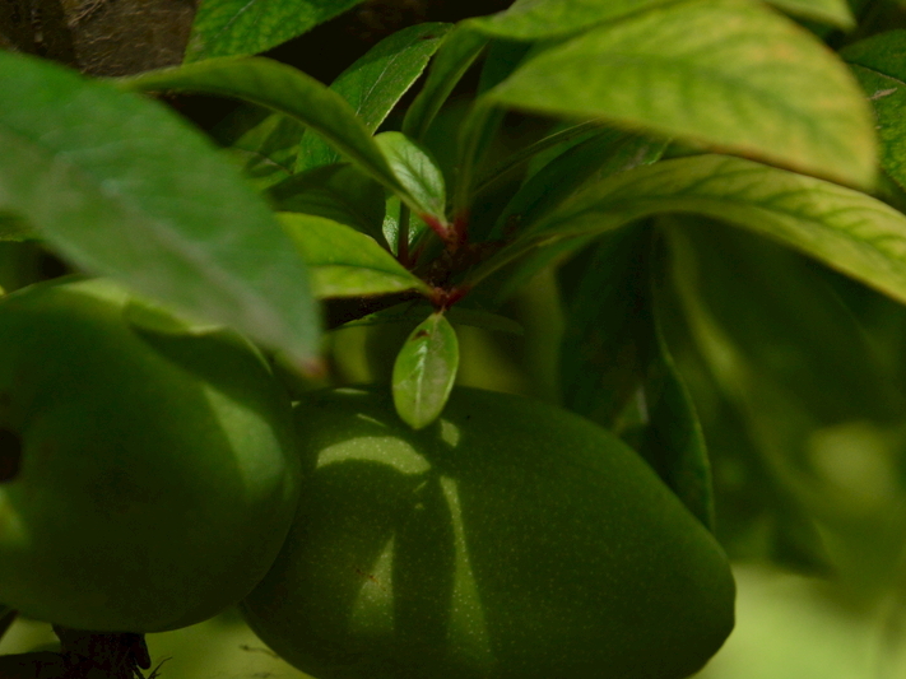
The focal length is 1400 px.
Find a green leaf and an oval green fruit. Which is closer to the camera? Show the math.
Green leaf: at (87, 178), depth ≈ 14.5 cm
Oval green fruit: at (487, 561), depth ≈ 20.0 cm
Depths: 14.5 < 20.0
Closer to the camera: green leaf
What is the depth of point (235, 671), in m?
0.291
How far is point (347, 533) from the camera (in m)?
0.200
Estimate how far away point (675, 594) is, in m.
0.209
